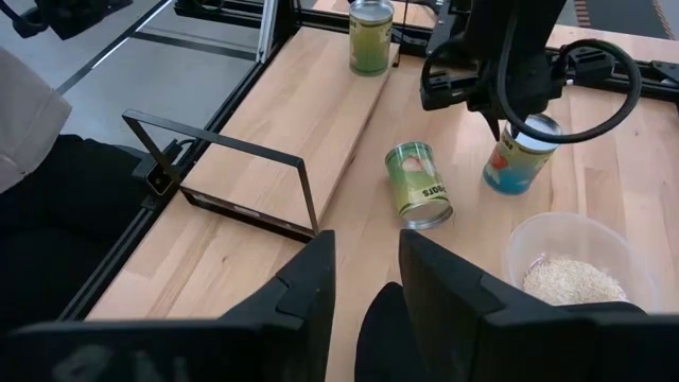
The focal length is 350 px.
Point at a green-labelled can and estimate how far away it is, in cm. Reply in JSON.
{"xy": [420, 196], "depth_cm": 41.4}
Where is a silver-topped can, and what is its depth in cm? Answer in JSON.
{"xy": [520, 157], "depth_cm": 42.6}
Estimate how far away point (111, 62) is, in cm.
203.6
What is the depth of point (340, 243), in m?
0.45
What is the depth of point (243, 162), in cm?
47.6
